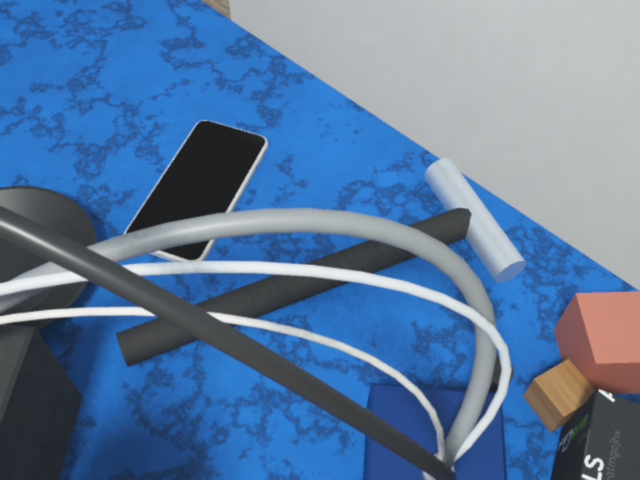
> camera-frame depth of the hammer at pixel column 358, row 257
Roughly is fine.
Its depth is about 517 millimeters.
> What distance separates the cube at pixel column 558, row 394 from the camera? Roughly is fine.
Its depth is about 453 millimeters.
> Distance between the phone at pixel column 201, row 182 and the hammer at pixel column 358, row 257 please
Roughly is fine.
About 153 millimeters.
